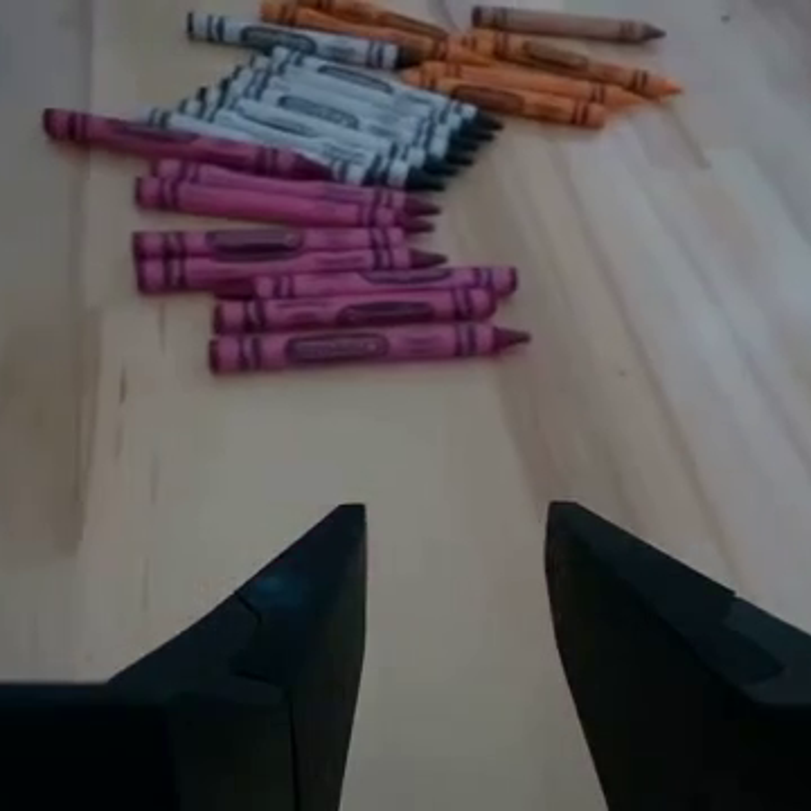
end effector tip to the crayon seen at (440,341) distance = 10.3 cm
